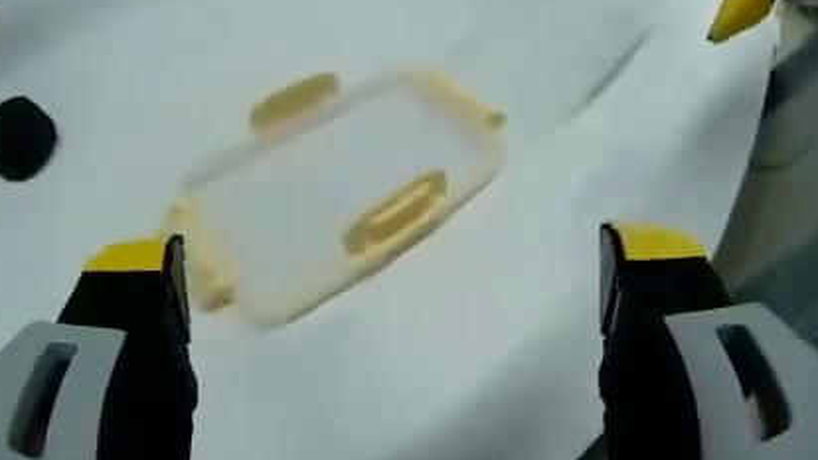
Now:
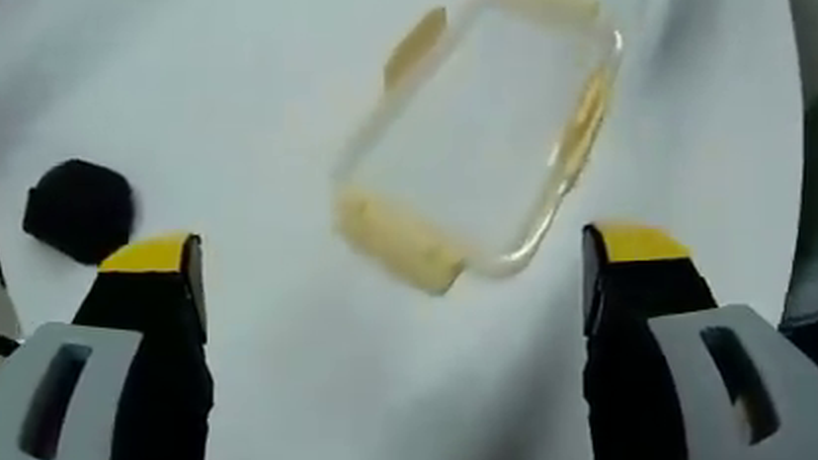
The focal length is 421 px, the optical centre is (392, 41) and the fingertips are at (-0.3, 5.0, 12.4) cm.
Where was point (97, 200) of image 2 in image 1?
[28, 134]
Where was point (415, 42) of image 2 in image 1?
[294, 98]
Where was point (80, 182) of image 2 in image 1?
[21, 116]
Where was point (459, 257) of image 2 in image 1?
[225, 287]
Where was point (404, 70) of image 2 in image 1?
[275, 119]
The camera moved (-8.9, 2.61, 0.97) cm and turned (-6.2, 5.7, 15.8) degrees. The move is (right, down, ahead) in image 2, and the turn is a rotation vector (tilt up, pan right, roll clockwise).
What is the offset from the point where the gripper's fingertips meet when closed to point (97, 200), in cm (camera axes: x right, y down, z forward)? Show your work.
Same point in image 1: (28, 134)
Lens distortion: too large to triangulate
Depth ≈ 18.6 cm
Right of the camera ≈ -17.0 cm
Down from the camera ≈ 9.2 cm
Offset = (right, down, depth) - fingertips = (-17.0, 9.2, 18.6) - (-0.3, 5.0, 12.4) = (-16.7, 4.2, 6.2) cm
Between the fingers? no
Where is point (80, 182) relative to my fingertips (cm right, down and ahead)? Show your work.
Same point in image 1: (21, 116)
Lens distortion: too large to triangulate
Depth ≈ 19.0 cm
Right of the camera ≈ -18.7 cm
Down from the camera ≈ 8.4 cm
Offset = (right, down, depth) - fingertips = (-18.7, 8.4, 19.0) - (-0.3, 5.0, 12.4) = (-18.4, 3.4, 6.6) cm
Between the fingers? no
